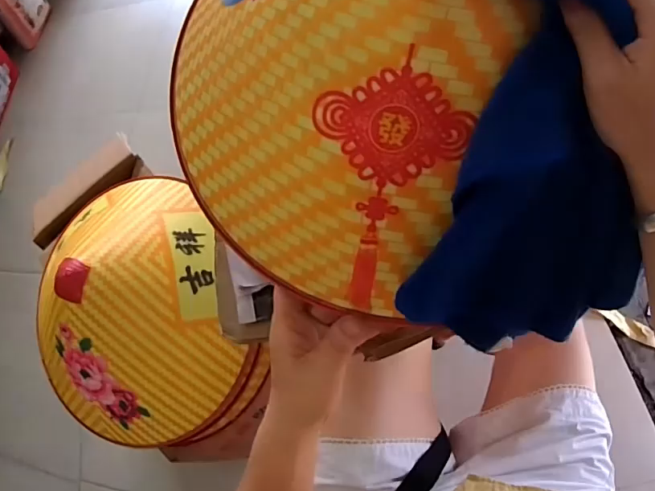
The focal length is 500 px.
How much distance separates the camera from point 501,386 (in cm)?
67.2

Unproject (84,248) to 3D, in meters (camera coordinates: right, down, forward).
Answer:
(-0.320, 0.012, 0.590)

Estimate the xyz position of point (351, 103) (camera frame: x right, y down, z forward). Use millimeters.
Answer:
(12, -77, 261)

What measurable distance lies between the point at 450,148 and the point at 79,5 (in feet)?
7.210

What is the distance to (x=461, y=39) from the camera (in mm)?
229

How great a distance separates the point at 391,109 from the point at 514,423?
463 millimetres

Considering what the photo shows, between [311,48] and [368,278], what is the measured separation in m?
0.148

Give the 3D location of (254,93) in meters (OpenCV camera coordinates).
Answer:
(-0.048, -0.094, 0.299)

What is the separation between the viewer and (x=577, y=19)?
8.40 inches

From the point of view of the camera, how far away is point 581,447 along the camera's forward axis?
513 millimetres

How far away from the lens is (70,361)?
0.610 m

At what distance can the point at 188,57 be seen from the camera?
361 mm

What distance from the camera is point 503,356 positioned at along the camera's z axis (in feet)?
2.301

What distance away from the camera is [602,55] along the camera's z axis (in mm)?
209

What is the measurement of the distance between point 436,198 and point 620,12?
0.147m

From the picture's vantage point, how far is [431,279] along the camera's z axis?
0.933ft
